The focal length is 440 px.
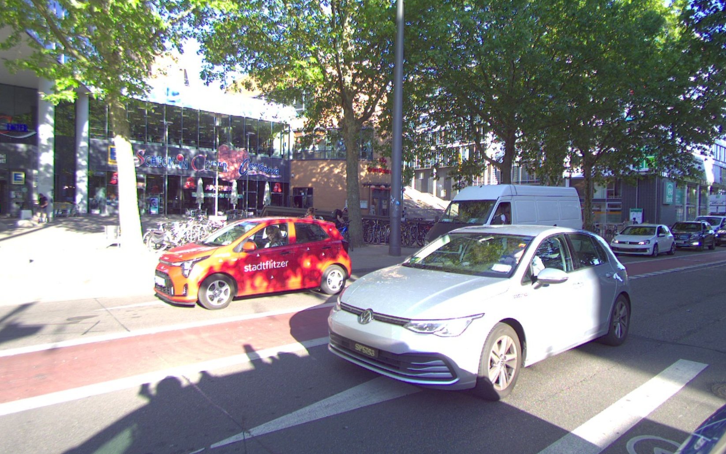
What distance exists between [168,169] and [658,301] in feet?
126

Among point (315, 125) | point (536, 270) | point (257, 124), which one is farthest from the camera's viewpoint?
point (257, 124)

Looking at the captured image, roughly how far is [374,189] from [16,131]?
3399 cm

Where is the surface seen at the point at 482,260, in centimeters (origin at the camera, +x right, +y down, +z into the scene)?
(150, 40, 556)

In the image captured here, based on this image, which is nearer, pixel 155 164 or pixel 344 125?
pixel 344 125

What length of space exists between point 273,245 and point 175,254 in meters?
1.62

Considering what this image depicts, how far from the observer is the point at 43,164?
26.4m

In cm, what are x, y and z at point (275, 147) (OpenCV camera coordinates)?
(-953, -835, 4747)

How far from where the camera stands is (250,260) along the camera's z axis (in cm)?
744

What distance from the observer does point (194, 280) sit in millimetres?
6868

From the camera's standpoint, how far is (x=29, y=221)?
23.3 meters

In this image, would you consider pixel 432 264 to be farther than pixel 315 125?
No

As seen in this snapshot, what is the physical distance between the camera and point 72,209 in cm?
3138

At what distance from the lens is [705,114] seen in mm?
26504

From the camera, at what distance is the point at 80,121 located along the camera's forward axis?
1315 inches

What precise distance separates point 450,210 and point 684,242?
1846cm

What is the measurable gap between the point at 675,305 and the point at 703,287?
296cm

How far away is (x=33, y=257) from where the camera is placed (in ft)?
40.8

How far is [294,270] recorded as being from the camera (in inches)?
316

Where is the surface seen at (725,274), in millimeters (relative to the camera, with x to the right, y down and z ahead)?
(10069, 1276, 12421)

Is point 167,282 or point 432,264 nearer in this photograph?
point 432,264

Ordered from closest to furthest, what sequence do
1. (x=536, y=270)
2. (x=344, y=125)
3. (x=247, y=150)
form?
(x=536, y=270)
(x=344, y=125)
(x=247, y=150)

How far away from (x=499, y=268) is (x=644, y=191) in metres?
59.2
